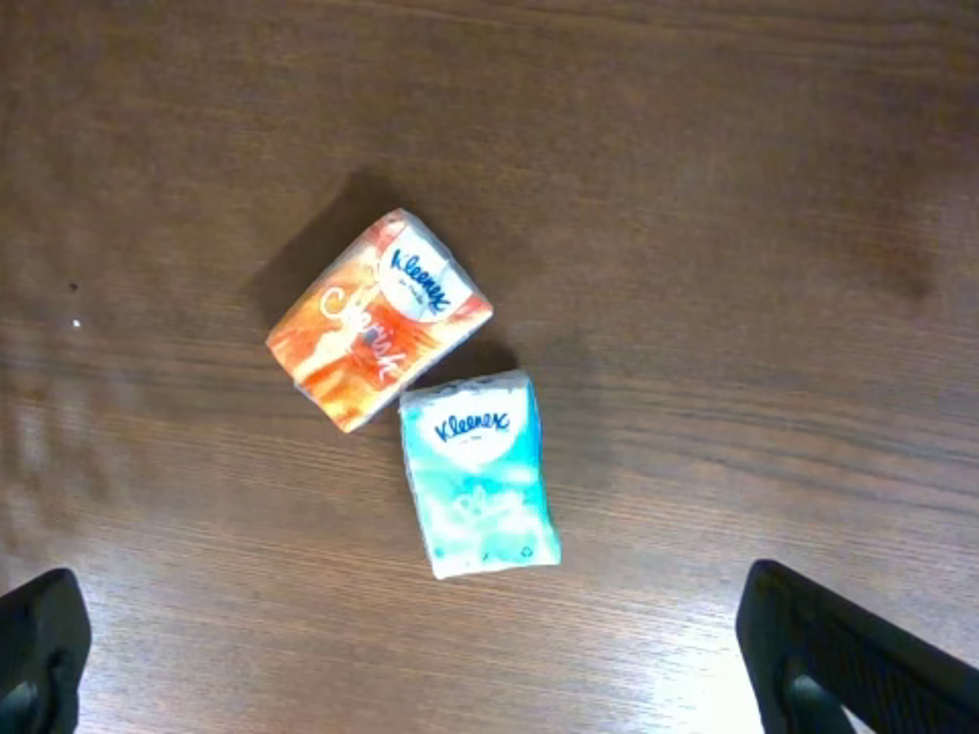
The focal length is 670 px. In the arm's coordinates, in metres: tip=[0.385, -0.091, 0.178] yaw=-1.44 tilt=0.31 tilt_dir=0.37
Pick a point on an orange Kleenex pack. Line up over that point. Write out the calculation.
Orange Kleenex pack: pixel (390, 306)
Going straight down, the gripper lands at: (448, 391)
Error right in the image: about -0.023 m
Error up in the image: about 0.032 m
Image right, in the arm's axes = (cos(yaw), sin(yaw)) = (cos(-1.44), sin(-1.44)) = (0.130, -0.991)
Image up, in the arm's axes = (-sin(yaw), cos(yaw)) = (0.991, 0.130)
Move = error right * image right + error up * image up = -0.023 * (0.130, -0.991) + 0.032 * (0.991, 0.130) = (0.029, 0.027) m
Target = tip + move = (0.385, -0.091) + (0.029, 0.027) = (0.414, -0.064) m
Distance to move = sqrt(0.029^2 + 0.027^2) = 0.040 m
Lined up already (within 0.02 m)? 0.040 >= 0.02, so no
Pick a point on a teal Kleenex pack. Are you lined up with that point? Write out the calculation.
Teal Kleenex pack: pixel (472, 431)
Going straight down, the gripper lands at: (448, 391)
Error right in the image: about 0.009 m
Error up in the image: about -0.014 m
Image right, in the arm's axes = (cos(yaw), sin(yaw)) = (cos(-1.44), sin(-1.44)) = (0.130, -0.991)
Image up, in the arm's axes = (-sin(yaw), cos(yaw)) = (0.991, 0.130)
Move = error right * image right + error up * image up = 0.009 * (0.130, -0.991) + (-0.014) * (0.991, 0.130) = (-0.013, -0.011) m
Target = tip + move = (0.385, -0.091) + (-0.013, -0.011) = (0.372, -0.102) m
Distance to move = sqrt((-0.013)^2 + (-0.011)^2) = 0.017 m
Lined up (within 0.02 m)? 0.017 < 0.02, so yes
